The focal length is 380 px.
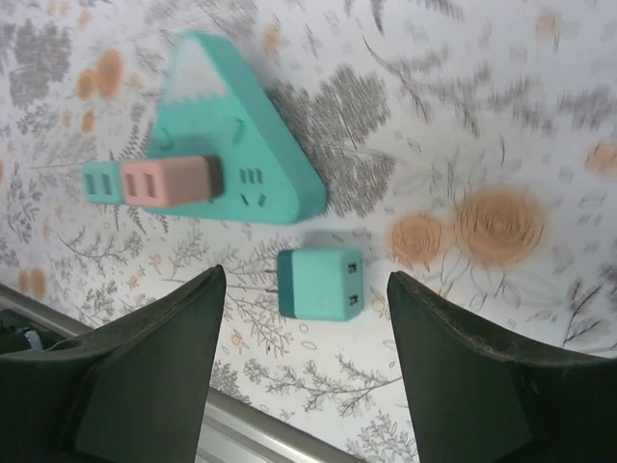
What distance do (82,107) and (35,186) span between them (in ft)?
0.44

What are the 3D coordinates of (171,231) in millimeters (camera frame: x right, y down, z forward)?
(-117, 2, 317)

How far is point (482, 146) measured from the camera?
18.9 centimetres

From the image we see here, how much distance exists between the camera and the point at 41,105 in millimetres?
438

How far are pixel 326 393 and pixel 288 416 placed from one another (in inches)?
1.48

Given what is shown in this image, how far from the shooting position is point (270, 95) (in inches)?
10.18

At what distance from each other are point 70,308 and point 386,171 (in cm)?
38.2

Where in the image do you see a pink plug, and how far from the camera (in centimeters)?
(168, 180), 20.1 centimeters

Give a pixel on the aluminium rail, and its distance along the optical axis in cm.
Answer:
(241,423), 28.1 cm

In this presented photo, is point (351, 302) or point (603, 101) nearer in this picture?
point (603, 101)

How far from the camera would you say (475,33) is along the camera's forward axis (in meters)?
0.19

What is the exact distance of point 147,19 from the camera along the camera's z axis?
1.082 feet

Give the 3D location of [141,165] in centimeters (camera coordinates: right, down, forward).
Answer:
(-9.2, -3.5, 20.5)

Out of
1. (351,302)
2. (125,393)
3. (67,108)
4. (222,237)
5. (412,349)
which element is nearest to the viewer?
(125,393)

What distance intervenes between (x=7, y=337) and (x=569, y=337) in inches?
21.57

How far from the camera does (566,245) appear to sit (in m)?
0.17

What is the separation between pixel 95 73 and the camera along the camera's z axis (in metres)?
0.38

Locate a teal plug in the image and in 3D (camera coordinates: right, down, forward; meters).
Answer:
(100, 181), at (-0.127, -0.029, 0.229)

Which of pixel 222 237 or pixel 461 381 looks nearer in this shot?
pixel 461 381

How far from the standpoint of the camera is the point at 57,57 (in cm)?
41.6

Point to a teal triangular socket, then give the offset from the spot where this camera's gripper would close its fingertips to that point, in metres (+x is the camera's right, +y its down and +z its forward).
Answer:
(281, 183), offset (-0.015, -0.045, 0.065)
